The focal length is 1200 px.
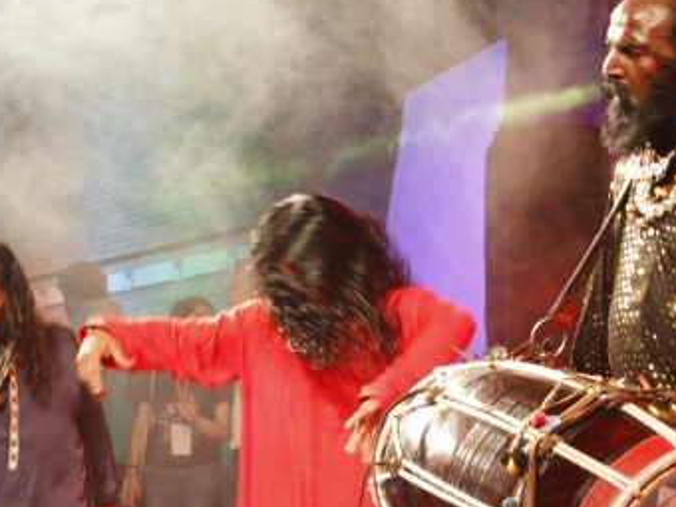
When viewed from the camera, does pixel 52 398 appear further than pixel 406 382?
Yes

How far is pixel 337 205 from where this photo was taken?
13.1 ft

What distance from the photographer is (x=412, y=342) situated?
3.68m

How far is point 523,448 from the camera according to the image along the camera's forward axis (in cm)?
216

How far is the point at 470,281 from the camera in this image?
8.22 meters

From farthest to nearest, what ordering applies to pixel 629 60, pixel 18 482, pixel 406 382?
pixel 18 482
pixel 406 382
pixel 629 60

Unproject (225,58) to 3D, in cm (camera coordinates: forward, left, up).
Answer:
(814, 76, 132)

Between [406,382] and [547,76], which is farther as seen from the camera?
[547,76]

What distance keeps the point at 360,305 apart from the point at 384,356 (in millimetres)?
181

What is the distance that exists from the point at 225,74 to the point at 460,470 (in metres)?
6.15

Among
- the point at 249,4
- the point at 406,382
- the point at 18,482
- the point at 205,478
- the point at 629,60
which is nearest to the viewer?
the point at 629,60

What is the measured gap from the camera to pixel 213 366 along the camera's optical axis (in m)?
3.85

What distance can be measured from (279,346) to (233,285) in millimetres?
3919

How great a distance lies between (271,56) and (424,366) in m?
5.17

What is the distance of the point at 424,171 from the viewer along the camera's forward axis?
8581 millimetres

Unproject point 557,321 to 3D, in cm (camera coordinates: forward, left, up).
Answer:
(278, -51, -16)

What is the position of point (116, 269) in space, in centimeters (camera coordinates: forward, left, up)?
(819, 151, -11)

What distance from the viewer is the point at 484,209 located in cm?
797

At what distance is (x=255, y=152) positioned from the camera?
8287 millimetres

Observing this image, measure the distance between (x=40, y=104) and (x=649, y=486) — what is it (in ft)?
20.5

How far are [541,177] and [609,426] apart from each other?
5.45m

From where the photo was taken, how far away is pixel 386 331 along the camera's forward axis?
380cm

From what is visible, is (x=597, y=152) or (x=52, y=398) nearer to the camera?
(x=52, y=398)
